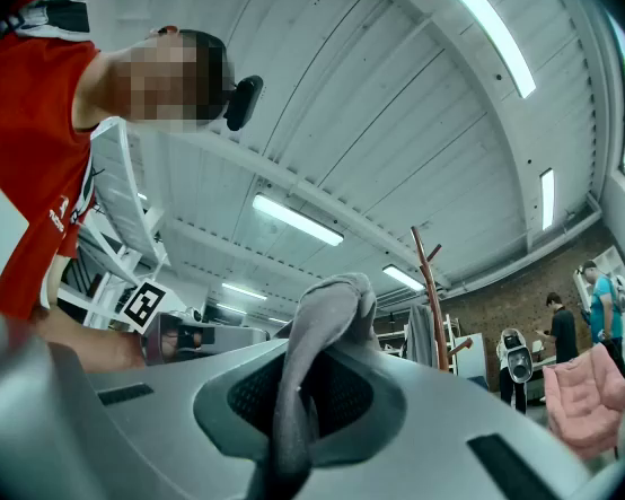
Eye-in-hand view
> From where this photo was taken, how far away is the spot at pixel 343,252?
300 centimeters
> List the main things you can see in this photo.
A grey cloth, a person in a red top, a wooden coat stand, a pink armchair, a black-and-white square marker, ceiling lights and a few people in the background.
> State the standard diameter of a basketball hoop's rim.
18 inches (about 46 cm)
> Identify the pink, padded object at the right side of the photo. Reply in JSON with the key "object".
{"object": "armchair"}
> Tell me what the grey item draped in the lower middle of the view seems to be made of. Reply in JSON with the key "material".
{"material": "fabric"}
